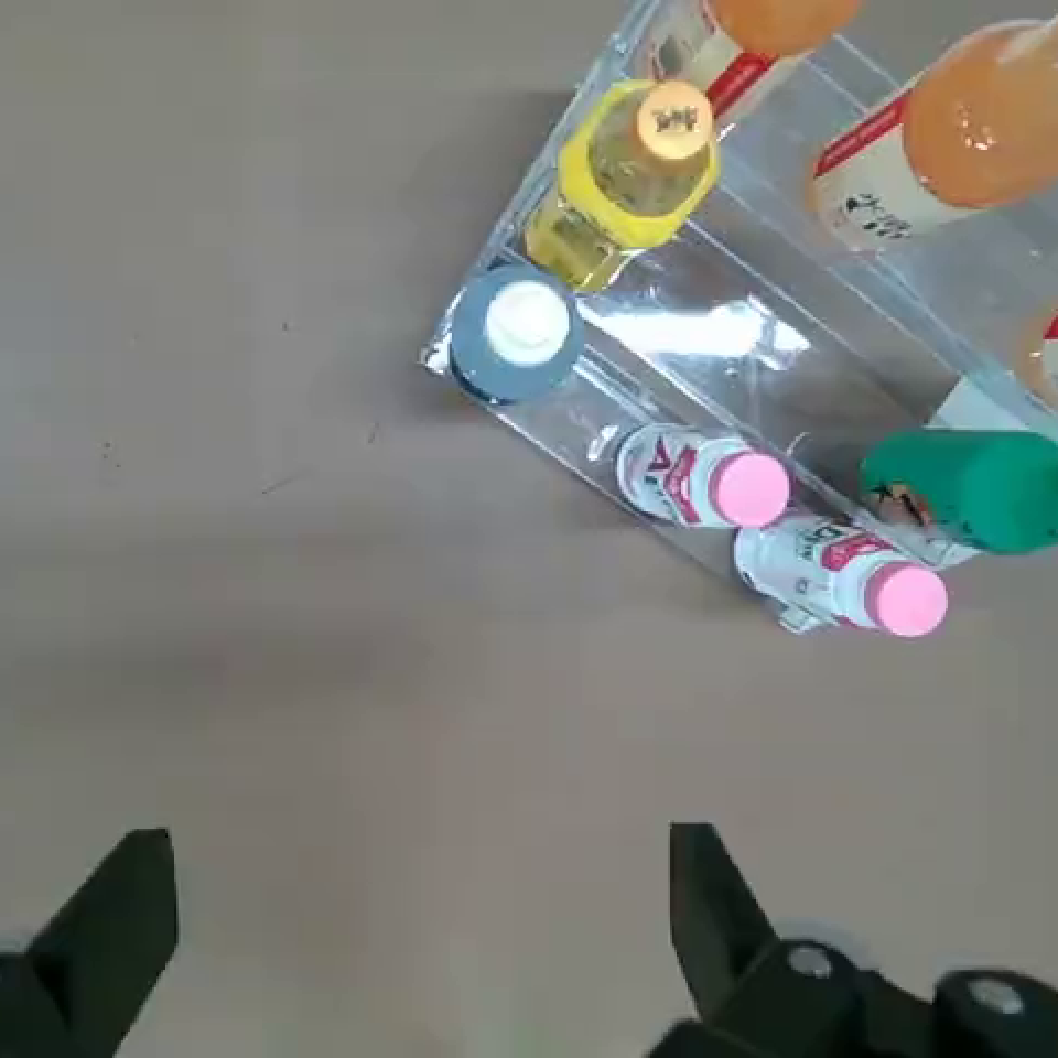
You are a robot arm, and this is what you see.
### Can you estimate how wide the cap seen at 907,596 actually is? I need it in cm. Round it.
4 cm.

